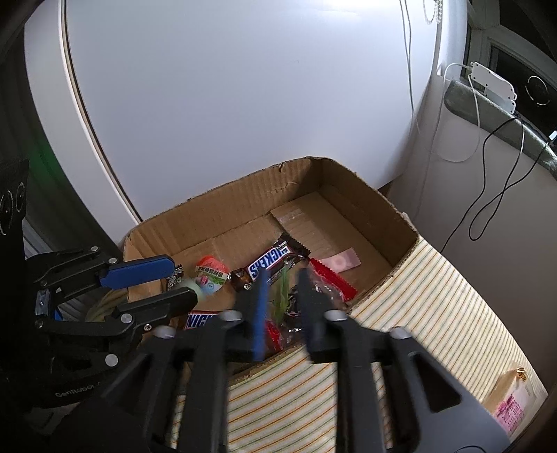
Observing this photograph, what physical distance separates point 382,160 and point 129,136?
46.7cm

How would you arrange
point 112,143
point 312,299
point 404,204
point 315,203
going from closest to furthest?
point 312,299 < point 112,143 < point 315,203 < point 404,204

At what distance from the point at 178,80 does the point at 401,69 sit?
0.370m

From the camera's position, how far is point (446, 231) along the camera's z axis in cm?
47.3

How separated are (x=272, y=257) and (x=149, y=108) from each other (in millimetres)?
184

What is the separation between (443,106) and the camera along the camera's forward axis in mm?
340

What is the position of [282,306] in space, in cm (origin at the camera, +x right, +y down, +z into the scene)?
(0.3, 7.4, 17.4)

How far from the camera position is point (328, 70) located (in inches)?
8.35

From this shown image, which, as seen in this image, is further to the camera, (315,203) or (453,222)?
(453,222)

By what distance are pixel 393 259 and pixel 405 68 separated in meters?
0.352

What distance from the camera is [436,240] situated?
0.511 metres

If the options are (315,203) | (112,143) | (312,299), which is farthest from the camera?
(315,203)

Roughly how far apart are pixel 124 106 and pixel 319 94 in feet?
0.715

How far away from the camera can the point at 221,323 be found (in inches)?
2.90

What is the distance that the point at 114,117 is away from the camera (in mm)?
125

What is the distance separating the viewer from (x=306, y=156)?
26.1cm

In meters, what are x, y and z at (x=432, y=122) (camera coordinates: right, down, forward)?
(0.380, -0.244, 0.391)

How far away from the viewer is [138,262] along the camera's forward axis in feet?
0.410

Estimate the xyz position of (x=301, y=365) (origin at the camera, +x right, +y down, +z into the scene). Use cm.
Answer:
(2.0, 13.0, 16.0)

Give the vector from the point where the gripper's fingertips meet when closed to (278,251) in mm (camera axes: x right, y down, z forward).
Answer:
(-2, -5, 90)

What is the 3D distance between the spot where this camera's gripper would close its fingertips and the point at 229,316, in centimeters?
5.5

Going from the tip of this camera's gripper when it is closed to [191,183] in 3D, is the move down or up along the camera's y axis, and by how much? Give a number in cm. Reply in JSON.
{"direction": "up", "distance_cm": 7.6}

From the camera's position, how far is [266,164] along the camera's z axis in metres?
0.260

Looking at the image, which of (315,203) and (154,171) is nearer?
(154,171)

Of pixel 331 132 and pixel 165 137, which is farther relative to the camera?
pixel 331 132

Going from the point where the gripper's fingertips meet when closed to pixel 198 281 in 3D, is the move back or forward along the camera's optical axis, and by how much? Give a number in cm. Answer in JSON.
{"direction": "forward", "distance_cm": 6.5}

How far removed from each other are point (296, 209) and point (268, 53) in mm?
191
